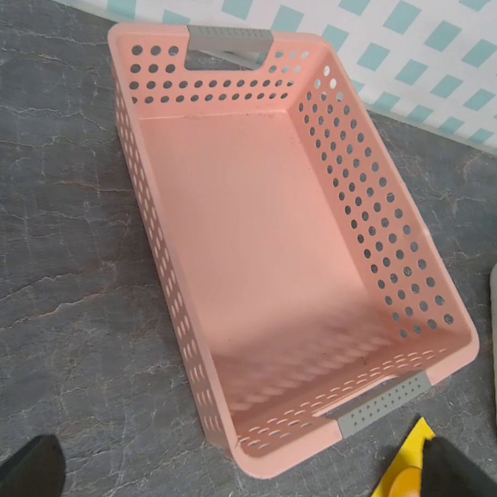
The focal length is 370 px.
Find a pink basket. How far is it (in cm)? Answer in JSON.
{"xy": [320, 317], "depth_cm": 32.7}
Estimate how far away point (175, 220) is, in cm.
31.4
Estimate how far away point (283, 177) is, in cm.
37.4
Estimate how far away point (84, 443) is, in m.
0.235
